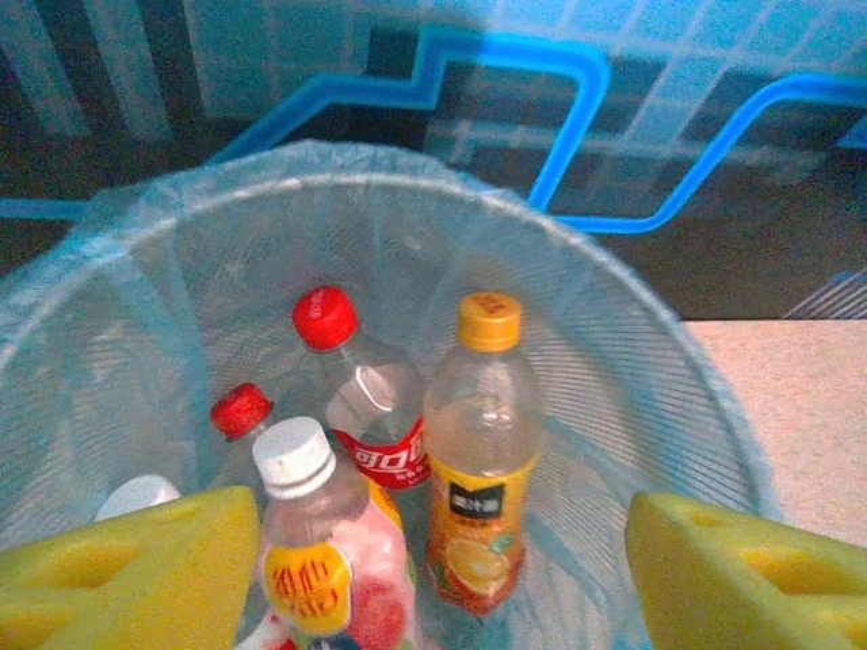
[request] Sorting by position in the frame with the lowest in the image listed first, which of the white-capped pink-label bottle located at (319, 542) or the red-capped bottle located at (355, 393) comes first?
[reply] the white-capped pink-label bottle
[request] A crop window is centered on the white-capped pink-label bottle located at (319, 542). To re-center it on the orange-capped bottle located at (484, 447), which way should it slide, left or right?
[reply] right
[request] If someone pokes the left side of the white-capped pink-label bottle located at (319, 542) from the camera's perspective, does it slide farther or closer with respect to the orange-capped bottle located at (484, 447)?
[reply] closer
